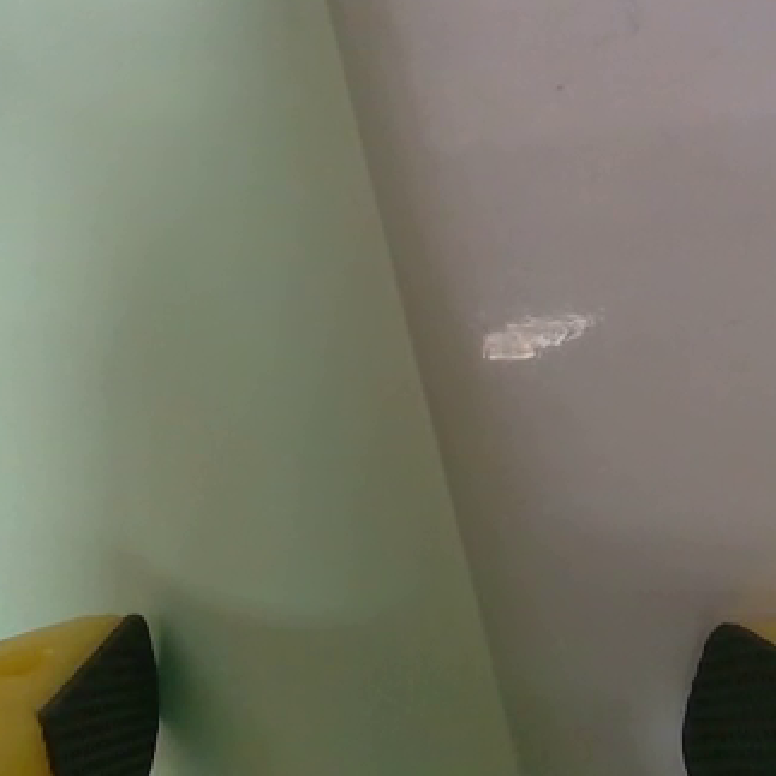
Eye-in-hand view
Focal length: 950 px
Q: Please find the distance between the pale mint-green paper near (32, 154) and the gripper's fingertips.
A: 67 mm.
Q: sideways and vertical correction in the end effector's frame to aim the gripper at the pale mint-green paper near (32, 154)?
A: Left by 44 mm, then up by 42 mm.
